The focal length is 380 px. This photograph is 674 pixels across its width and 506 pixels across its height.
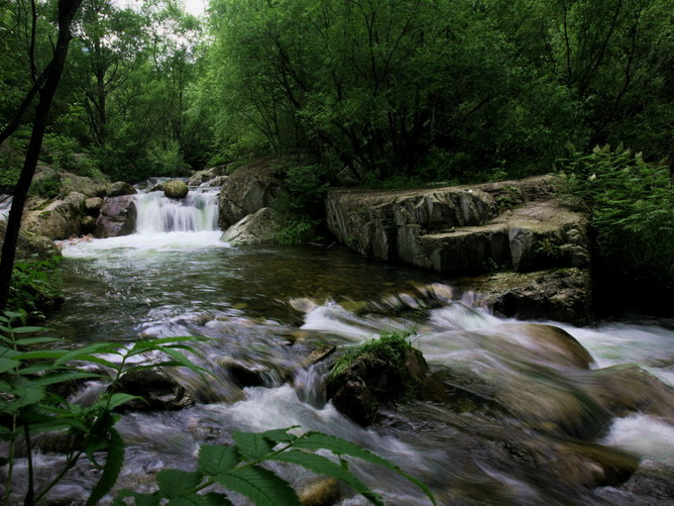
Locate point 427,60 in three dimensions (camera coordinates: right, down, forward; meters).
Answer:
(2.39, -5.14, 10.28)

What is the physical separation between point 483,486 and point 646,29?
13.1 metres

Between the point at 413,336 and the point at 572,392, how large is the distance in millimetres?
1926

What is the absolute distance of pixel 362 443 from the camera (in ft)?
10.2

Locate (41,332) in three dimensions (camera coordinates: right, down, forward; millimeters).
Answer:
(-3578, 965, 4491)

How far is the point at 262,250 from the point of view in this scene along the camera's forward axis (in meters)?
11.0

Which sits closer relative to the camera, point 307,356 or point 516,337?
point 307,356

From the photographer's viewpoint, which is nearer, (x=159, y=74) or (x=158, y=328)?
(x=158, y=328)

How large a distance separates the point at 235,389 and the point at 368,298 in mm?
3265

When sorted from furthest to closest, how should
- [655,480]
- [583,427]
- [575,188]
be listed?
1. [575,188]
2. [583,427]
3. [655,480]

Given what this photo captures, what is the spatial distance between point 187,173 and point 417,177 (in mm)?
16317

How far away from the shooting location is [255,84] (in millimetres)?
13442

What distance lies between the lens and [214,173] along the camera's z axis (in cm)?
2113

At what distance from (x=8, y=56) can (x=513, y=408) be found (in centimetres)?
575

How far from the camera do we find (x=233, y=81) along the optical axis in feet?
43.2

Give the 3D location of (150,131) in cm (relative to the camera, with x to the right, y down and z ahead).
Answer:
(-1158, -752, 2328)

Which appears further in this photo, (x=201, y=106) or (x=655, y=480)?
(x=201, y=106)

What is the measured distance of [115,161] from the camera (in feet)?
65.8

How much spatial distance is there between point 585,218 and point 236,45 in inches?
431

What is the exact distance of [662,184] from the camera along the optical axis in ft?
22.9

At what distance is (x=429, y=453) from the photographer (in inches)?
120

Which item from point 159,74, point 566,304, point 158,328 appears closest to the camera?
point 158,328

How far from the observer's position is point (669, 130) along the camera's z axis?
10827mm
